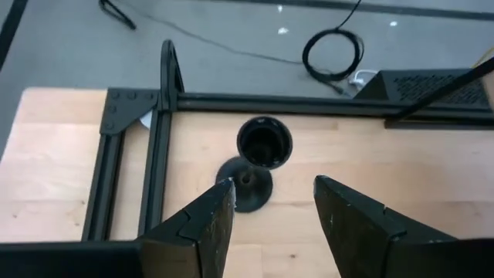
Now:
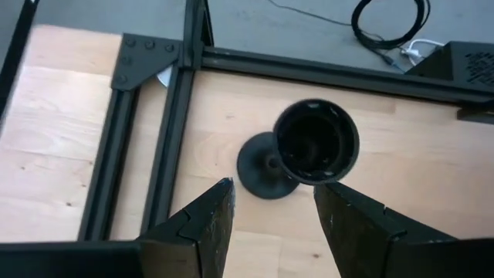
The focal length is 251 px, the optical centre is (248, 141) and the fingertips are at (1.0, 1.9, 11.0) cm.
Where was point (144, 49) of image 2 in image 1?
[127, 99]
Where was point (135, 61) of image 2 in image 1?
[120, 109]
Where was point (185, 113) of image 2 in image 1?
[166, 148]
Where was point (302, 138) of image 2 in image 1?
[257, 145]
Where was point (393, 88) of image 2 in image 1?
[334, 110]
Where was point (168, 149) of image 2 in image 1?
[155, 180]
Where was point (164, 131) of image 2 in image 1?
[149, 166]
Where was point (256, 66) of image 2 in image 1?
[223, 104]
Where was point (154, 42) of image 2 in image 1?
[136, 93]
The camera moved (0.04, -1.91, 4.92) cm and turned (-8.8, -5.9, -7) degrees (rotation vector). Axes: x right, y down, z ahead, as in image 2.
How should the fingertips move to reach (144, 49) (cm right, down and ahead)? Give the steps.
Match in image 1: (127, 99)
Lens distortion: small
Without the rotation = (127, 99) rotated by (8.8, 5.9, 7) degrees = (161, 48)
Parallax in x = 161 - 144 = 17 px
Pixels from centre = 161 - 248 = -87 px
Depth = (focal length · move right - pixels from centre · move ahead) / parallax = (251 · 0.04 - (-87) · 4.92) / 17 = (10.04 - (-428.04)) / 17 = 438.08 / 17 = 25.8 cm
Right of the camera = (x - centre x) · depth / focal length = (144 - 248) · 25.8 / 251 = -10.7 cm
Down from the camera = (y - centre y) · depth / focal length = (49 - 141) · 25.8 / 251 = -9.5 cm
From the fingertips = (right, down, depth) - fingertips = (-10.7, -9.5, 25.8) - (1.0, 1.9, 11.0) = (-11.7, -11.4, 14.8) cm
Between the fingers? no
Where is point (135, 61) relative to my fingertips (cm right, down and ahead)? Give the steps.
Match in image 1: (120, 109)
Lens distortion: small
Without the rotation = (120, 109) rotated by (8.8, 5.9, 7) degrees = (154, 57)
Parallax in x = 154 - 135 = 19 px
Pixels from centre = 154 - 248 = -94 px
Depth = (focal length · move right - pixels from centre · move ahead) / parallax = (251 · 0.04 - (-94) · 4.92) / 19 = (10.04 - (-462.48)) / 19 = 472.52 / 19 = 24.9 cm
Right of the camera ≈ -11.3 cm
Down from the camera ≈ -8.0 cm
From the fingertips = (right, down, depth) - fingertips = (-11.3, -8.0, 24.9) - (1.0, 1.9, 11.0) = (-12.3, -9.9, 13.9) cm
Between the fingers? no
